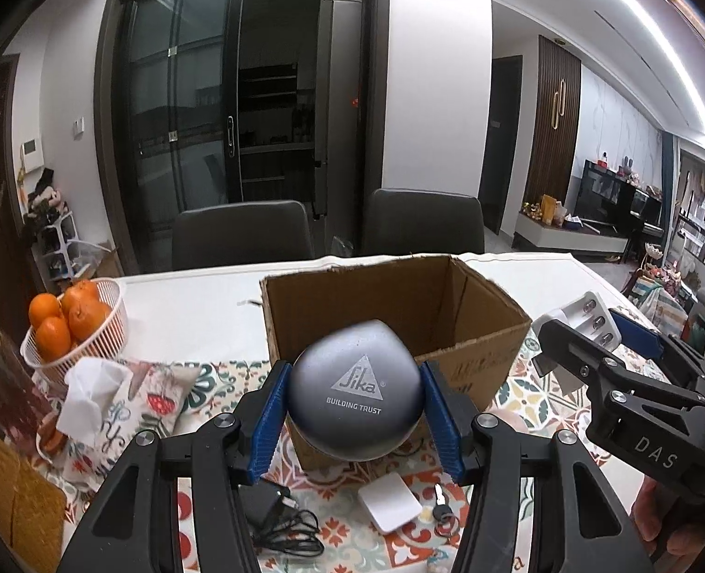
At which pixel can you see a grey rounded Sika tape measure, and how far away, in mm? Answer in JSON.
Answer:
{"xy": [356, 387], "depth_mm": 95}

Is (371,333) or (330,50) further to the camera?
(330,50)

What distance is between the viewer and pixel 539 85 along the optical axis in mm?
1717

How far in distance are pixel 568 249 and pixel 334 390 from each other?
10.115ft

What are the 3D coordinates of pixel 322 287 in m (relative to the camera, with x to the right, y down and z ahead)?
(-0.031, 0.001, 0.301)

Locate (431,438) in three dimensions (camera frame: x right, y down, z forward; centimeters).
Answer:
(9.0, 17.3, 28.2)

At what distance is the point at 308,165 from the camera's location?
300.0cm

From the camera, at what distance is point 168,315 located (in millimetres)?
454

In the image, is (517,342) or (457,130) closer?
(517,342)

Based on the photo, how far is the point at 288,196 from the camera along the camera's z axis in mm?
3154

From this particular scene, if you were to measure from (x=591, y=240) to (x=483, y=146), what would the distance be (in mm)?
2064

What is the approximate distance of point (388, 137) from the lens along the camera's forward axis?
4.098ft

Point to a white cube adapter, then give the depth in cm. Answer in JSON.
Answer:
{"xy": [390, 501], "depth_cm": 20.5}

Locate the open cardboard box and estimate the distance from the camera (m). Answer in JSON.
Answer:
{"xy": [451, 295], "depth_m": 0.351}

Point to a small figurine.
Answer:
[435, 566]

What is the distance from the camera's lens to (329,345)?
0.107 m

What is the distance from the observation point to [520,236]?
2482 mm

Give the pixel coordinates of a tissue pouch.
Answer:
(113,406)

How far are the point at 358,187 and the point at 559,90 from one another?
7.567ft

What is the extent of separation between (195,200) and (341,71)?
41.81 inches

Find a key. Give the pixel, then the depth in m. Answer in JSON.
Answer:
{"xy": [442, 512], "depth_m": 0.202}

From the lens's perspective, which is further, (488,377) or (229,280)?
(229,280)

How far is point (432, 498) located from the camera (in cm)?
22.1
